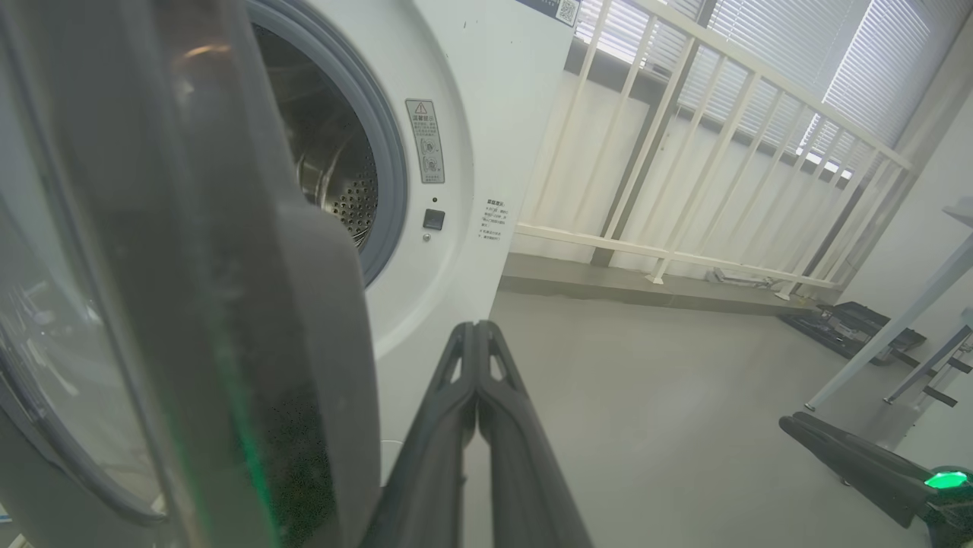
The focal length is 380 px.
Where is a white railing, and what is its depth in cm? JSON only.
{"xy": [795, 221], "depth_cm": 192.6}
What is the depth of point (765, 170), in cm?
170.2
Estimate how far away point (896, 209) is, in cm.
207.5
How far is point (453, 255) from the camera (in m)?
0.43
